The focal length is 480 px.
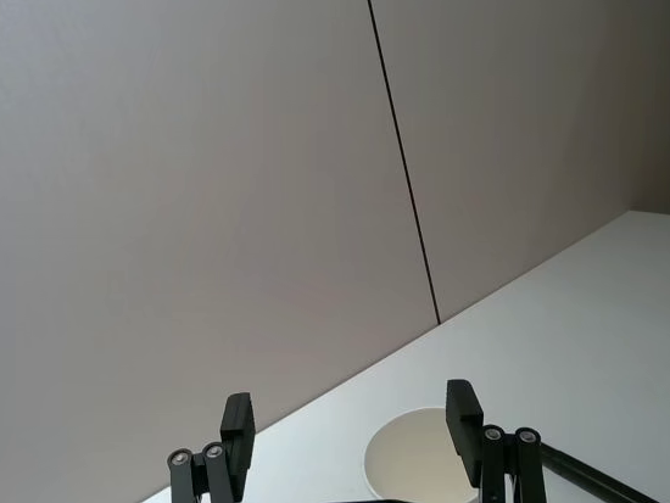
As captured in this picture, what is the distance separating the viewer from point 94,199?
400mm

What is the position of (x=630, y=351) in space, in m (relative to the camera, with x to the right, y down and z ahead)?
(0.312, 0.105, 0.508)

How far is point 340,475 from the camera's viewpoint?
44.0cm

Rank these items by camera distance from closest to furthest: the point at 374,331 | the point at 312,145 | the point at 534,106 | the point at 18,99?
the point at 18,99, the point at 312,145, the point at 374,331, the point at 534,106

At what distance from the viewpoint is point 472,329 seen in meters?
0.605

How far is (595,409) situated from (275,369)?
1.031 ft

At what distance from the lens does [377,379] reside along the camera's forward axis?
0.554 metres

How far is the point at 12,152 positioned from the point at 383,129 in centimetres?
35.4

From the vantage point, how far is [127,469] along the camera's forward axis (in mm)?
453

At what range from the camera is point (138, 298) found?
43.3 centimetres

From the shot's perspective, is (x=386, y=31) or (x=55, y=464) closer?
(x=55, y=464)

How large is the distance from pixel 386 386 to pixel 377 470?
0.233m

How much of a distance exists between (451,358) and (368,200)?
207mm

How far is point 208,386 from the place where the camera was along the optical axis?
1.584ft

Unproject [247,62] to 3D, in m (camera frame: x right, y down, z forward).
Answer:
(-0.082, -0.178, 0.446)

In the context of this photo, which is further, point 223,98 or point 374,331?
point 374,331

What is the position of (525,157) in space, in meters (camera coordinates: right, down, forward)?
(0.262, -0.129, 0.659)

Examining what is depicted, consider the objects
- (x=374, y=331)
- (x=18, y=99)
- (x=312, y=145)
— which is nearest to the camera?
(x=18, y=99)

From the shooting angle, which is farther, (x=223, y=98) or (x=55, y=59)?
(x=223, y=98)

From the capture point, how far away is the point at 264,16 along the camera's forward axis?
44.6 cm

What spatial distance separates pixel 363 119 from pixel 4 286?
1.217 feet

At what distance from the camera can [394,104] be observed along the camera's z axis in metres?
0.538

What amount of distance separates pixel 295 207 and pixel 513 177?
33.0 centimetres
